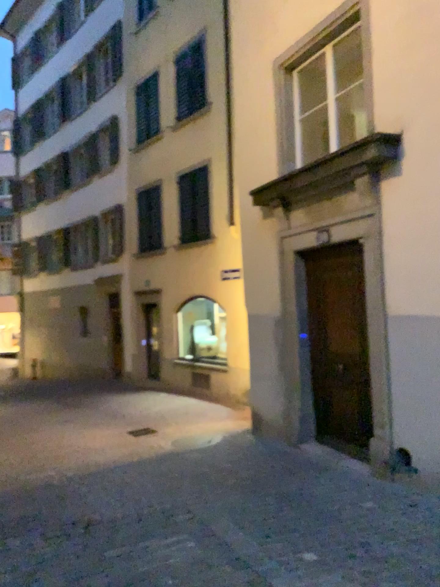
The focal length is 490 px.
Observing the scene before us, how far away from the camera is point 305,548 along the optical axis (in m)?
3.21

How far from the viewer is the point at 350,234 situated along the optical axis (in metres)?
4.96

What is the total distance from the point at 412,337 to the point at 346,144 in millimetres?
2019

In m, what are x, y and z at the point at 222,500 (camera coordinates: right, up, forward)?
(0.03, -1.81, 4.20)

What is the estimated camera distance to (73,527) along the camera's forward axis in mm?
3812

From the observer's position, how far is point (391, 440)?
450cm

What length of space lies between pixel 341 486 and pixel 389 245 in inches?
85.8

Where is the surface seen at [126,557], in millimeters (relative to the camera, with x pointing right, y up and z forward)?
(-617, -1791, 3262)

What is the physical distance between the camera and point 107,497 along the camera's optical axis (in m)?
4.43

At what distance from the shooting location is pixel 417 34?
4.13 m

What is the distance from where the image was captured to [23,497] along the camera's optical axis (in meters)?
4.56

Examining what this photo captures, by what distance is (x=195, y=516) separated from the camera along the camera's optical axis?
3885 millimetres

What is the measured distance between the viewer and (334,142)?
4.97 metres

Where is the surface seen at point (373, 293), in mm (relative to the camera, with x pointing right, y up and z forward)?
(1474, -61, 4691)

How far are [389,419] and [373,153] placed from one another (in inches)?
95.3

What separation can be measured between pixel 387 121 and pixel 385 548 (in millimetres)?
3483
